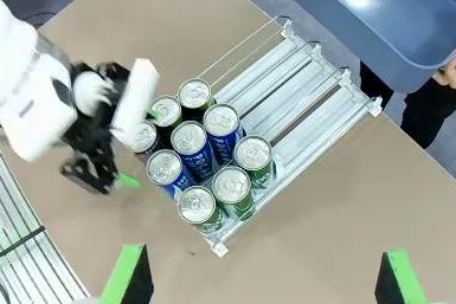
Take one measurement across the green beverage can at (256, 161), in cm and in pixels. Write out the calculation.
Real size: about 4.7 cm
Edges: (239, 166), (272, 158)
Size in the image = sqrt((272 - 239)^2 + (166 - 158)^2) = 34 px
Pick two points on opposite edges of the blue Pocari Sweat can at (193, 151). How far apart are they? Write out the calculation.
Real size: about 4.4 cm
Edges: (182, 159), (208, 141)
Size in the image = sqrt((208 - 182)^2 + (159 - 141)^2) = 32 px
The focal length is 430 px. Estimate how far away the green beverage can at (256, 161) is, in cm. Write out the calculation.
Depth = focal length * real size / size in the image = 430 * 4.7 / 34 = 59.4 cm
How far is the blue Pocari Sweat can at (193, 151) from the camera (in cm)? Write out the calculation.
Depth = focal length * real size / size in the image = 430 * 4.4 / 32 = 59.1 cm
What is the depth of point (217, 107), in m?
0.613
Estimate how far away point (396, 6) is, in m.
0.579
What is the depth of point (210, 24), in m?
0.838
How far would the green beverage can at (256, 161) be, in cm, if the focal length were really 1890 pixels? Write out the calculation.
Depth = focal length * real size / size in the image = 1890 * 4.7 / 34 = 261.3 cm
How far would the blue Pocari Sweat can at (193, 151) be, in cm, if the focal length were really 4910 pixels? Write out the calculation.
Depth = focal length * real size / size in the image = 4910 * 4.4 / 32 = 675.1 cm
